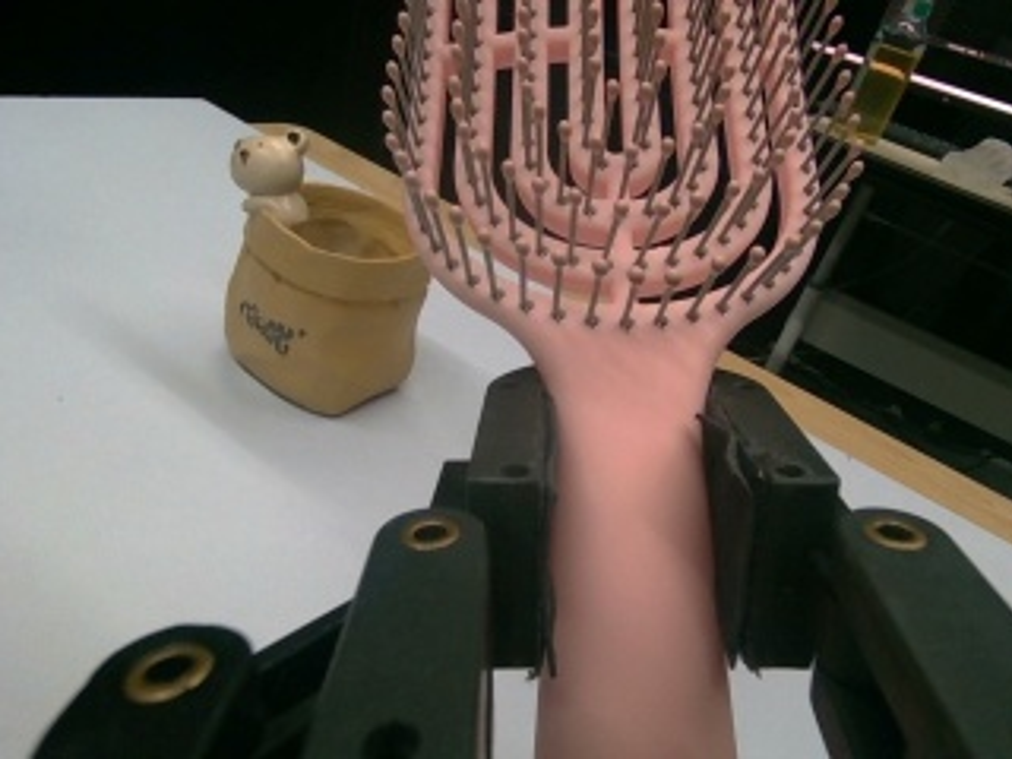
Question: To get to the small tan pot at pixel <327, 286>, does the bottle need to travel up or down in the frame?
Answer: Down

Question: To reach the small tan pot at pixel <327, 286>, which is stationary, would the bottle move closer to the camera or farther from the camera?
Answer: Closer

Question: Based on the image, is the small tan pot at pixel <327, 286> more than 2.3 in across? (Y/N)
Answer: Y

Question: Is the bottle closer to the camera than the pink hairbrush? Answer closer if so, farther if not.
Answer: Farther

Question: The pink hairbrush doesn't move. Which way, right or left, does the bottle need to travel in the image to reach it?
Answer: Left

